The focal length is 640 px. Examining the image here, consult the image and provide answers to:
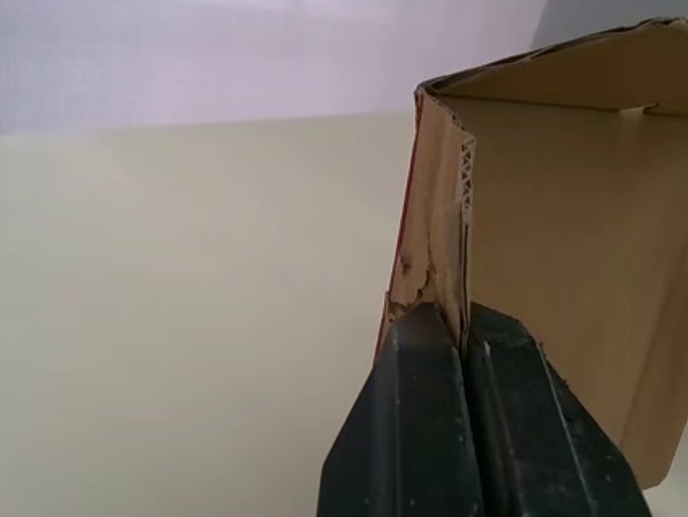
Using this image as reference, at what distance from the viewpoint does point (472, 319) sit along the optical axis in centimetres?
7.8

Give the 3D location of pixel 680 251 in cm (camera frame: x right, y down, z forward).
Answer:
(12.6, -0.3, 23.0)

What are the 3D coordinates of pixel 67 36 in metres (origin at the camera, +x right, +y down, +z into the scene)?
(-0.273, -0.220, 0.653)

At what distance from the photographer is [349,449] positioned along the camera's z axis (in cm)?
6.5

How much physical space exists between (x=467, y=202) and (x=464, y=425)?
2.9 centimetres

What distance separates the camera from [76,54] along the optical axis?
2.198 feet

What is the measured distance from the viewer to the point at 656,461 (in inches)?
10.29

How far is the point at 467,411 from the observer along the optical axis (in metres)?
0.067

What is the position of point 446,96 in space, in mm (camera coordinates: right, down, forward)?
(17, -27, 106)

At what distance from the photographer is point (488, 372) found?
0.069 m

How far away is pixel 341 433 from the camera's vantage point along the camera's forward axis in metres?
0.067

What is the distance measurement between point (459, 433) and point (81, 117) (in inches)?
28.62

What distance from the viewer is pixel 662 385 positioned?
0.821 ft

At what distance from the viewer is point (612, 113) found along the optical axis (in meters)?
0.162

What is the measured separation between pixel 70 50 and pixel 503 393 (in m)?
0.700
